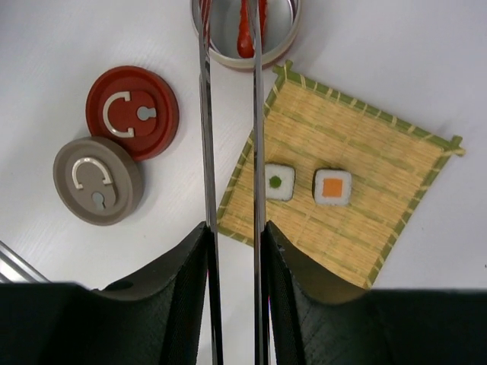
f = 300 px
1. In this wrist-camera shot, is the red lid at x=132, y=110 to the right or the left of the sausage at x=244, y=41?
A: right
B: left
B: left
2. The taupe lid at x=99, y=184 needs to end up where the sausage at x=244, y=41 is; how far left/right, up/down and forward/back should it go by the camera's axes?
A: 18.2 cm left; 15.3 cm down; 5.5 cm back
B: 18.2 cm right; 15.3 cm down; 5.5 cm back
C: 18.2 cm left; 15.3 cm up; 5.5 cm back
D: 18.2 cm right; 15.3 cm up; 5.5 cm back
D: 18.2 cm right; 15.3 cm up; 5.5 cm back
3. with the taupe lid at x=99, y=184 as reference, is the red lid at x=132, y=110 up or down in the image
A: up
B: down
A: up
